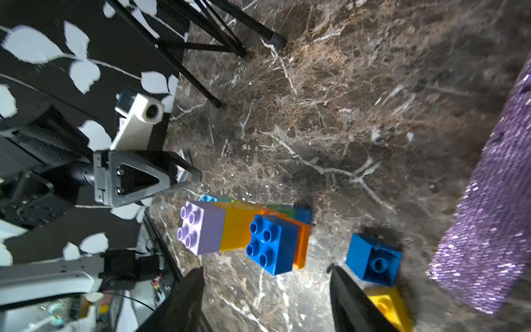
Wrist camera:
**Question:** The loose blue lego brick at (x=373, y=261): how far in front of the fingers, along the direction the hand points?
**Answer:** 57 mm.

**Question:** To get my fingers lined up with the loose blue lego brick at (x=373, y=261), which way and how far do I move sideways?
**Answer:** Right: 101 mm.

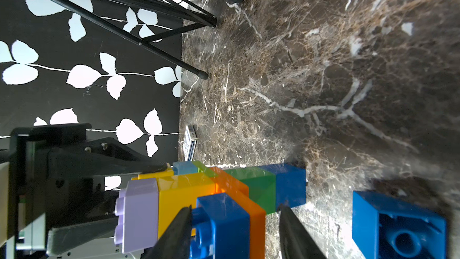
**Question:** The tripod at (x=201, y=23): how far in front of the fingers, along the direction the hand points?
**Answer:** 359 mm.

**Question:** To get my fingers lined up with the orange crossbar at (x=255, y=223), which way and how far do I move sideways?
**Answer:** Right: 11 mm.

